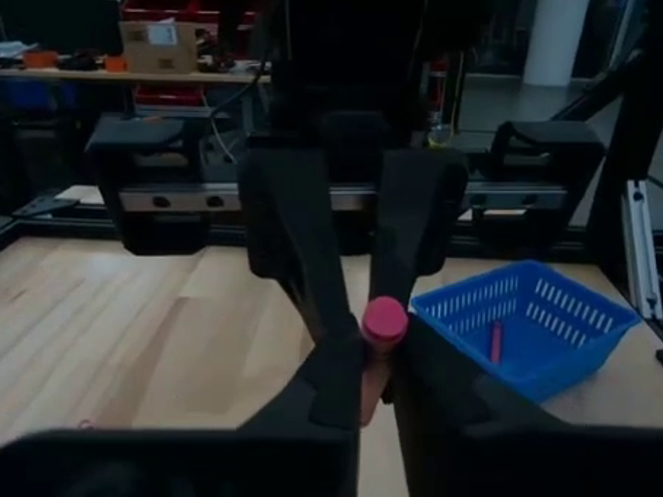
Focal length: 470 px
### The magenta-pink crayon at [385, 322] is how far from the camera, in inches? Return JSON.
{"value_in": 3.6}

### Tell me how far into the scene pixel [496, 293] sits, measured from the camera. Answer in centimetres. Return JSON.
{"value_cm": 43.9}

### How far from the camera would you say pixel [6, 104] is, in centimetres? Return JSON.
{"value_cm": 274.3}

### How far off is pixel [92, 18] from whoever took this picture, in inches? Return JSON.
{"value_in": 134.6}

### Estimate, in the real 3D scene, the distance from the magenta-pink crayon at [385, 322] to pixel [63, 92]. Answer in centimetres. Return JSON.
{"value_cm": 320.3}

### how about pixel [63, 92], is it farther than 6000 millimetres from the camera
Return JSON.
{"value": false}

